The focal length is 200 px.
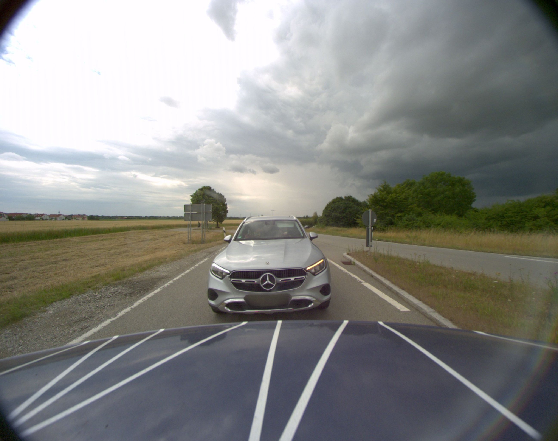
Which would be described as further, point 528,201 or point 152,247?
point 528,201

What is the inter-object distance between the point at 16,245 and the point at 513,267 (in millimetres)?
27115

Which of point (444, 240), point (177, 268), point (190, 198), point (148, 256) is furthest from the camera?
point (190, 198)

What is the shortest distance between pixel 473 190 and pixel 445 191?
11.6ft

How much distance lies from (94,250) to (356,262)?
15.0 metres

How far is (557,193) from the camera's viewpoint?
725 inches

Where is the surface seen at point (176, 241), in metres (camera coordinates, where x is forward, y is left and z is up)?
(16.93, 8.97, -1.60)

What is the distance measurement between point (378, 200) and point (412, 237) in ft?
31.4

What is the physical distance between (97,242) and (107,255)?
27.2ft

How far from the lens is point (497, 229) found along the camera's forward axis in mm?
17258

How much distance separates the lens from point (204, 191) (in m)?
36.2

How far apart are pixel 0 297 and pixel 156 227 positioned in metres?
38.7

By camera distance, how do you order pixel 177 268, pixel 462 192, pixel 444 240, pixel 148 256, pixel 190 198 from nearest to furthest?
pixel 177 268 < pixel 148 256 < pixel 444 240 < pixel 462 192 < pixel 190 198

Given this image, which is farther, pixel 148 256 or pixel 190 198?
pixel 190 198

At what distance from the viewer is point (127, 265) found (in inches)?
318

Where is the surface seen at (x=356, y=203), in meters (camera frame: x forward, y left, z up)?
(49.52, -19.26, 4.91)

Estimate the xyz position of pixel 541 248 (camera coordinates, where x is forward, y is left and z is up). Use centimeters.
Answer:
(980, -1305, -131)

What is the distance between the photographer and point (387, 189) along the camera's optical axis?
24.3 meters

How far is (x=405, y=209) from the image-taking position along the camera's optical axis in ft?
77.2

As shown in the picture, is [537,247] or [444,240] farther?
[444,240]

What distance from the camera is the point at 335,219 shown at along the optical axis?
4109cm

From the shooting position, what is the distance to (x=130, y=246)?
14270mm

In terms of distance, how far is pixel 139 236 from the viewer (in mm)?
19917
